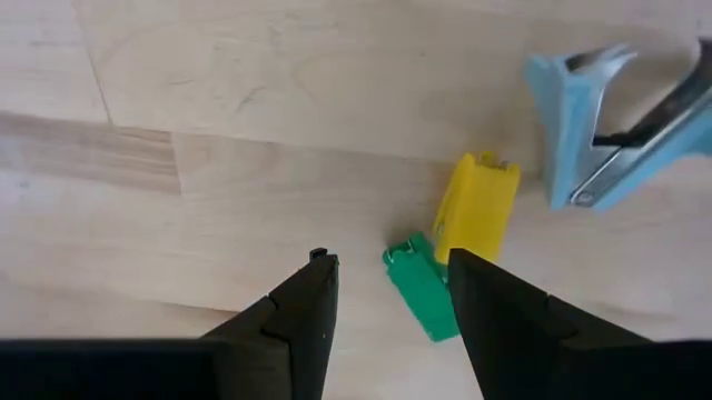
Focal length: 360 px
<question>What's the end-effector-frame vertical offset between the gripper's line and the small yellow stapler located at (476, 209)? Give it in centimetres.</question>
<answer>up 1.4</answer>
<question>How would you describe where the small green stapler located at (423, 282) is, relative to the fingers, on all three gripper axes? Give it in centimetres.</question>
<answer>right 1.3, then down 1.7, then forward 1.6</answer>
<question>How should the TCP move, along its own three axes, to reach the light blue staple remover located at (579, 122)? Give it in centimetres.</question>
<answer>right 4.7, then up 4.2, then back 0.1</answer>
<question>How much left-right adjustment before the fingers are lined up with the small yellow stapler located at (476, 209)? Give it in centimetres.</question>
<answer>right 2.7</answer>
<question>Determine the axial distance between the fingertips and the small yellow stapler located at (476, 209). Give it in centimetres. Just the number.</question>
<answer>1.0</answer>
